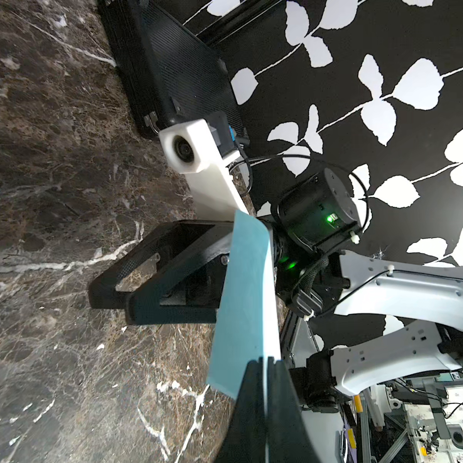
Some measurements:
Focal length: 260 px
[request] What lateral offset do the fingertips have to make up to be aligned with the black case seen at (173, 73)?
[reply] left by 153 mm
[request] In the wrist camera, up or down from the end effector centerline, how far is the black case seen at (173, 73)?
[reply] up by 103 mm
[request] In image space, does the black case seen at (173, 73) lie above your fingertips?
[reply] yes
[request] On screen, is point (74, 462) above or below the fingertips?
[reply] below
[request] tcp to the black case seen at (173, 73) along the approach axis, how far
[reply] approximately 403 mm
